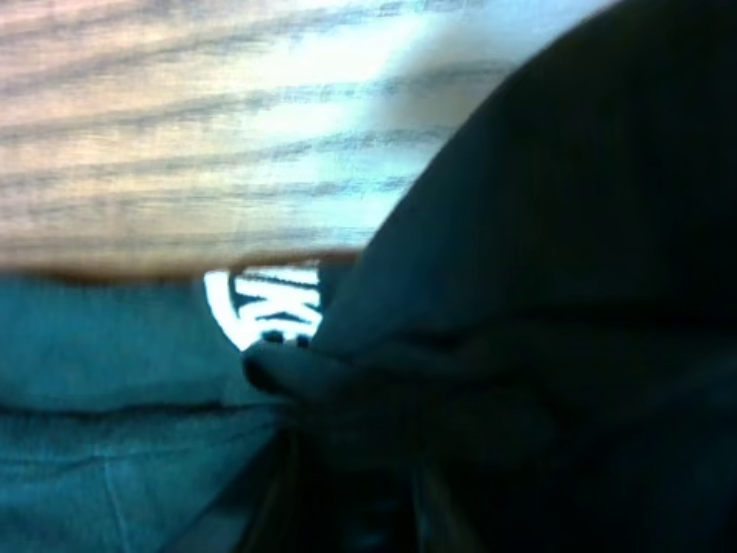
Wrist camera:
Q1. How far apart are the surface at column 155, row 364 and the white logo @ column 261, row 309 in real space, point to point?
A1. 2.8 centimetres

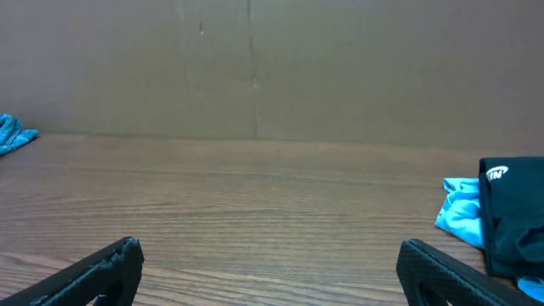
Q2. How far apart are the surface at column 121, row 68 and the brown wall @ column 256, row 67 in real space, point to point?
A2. 30.7 centimetres

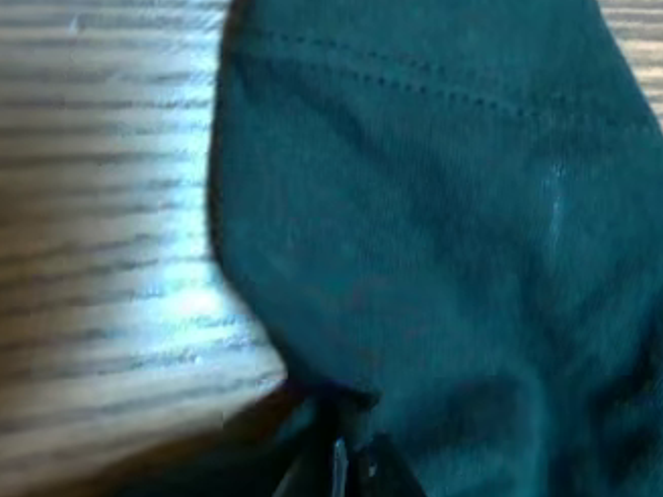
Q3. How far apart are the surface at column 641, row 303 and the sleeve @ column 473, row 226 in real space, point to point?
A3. 3.8 centimetres

